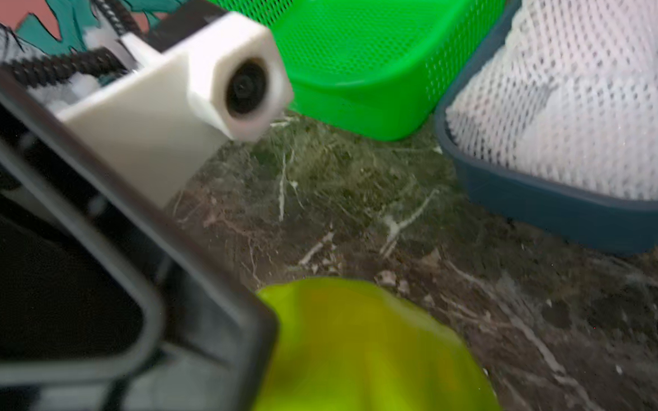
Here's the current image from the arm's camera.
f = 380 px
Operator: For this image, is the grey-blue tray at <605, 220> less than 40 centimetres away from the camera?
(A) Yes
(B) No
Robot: A
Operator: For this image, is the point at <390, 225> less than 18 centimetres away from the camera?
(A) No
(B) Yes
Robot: A
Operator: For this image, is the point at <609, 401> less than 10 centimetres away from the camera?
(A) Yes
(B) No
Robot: B
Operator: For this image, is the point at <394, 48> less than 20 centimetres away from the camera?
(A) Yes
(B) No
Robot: B
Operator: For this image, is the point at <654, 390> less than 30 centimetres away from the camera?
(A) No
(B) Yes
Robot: B
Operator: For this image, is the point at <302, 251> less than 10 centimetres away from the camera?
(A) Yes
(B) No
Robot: B
